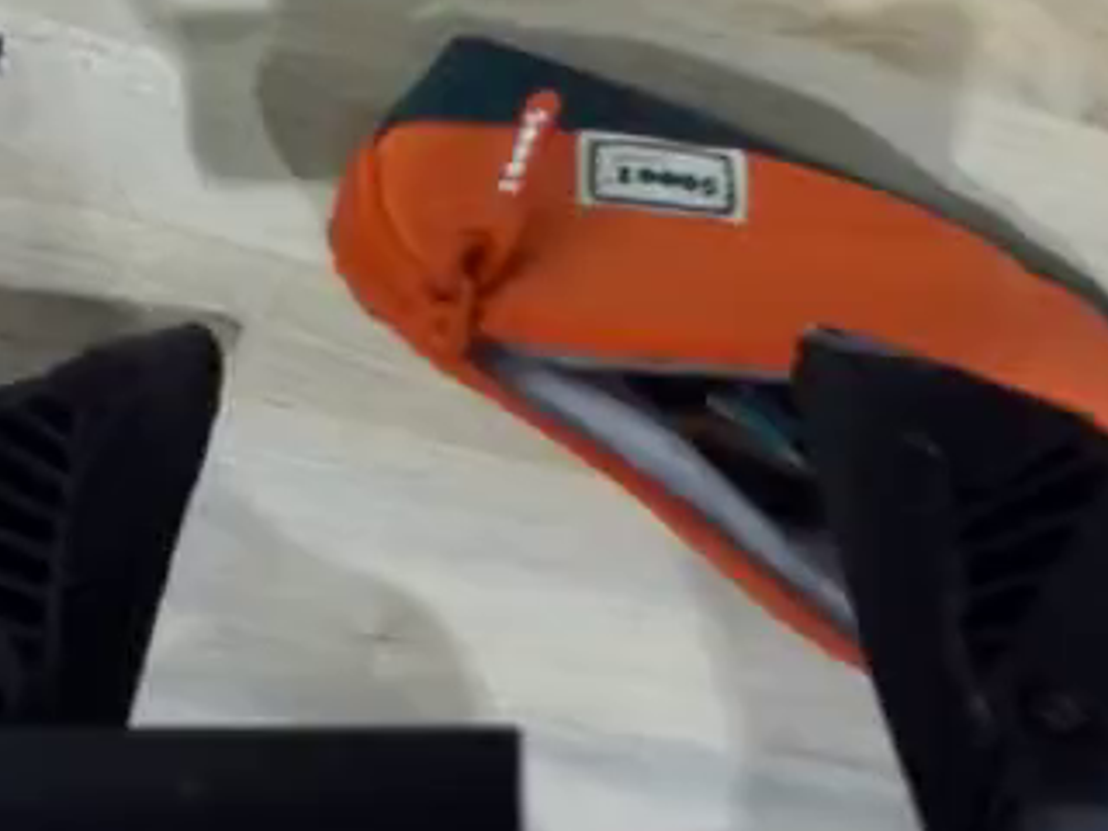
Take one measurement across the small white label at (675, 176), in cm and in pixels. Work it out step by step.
True size ≈ 3.7 cm
Endpoints: (579, 165), (744, 185)
Size in the image = √((744 − 579)² + (185 − 165)²) = 166 px
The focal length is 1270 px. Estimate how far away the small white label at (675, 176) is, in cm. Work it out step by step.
Distance from the camera = focal length × true size ÷ size in the image = 1270 × 3.7 ÷ 166 = 28.3 cm
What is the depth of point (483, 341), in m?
0.244
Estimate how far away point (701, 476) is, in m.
0.242
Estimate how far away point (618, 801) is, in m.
0.422
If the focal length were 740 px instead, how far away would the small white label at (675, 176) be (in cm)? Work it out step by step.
Distance from the camera = focal length × true size ÷ size in the image = 740 × 3.7 ÷ 166 = 16.5 cm
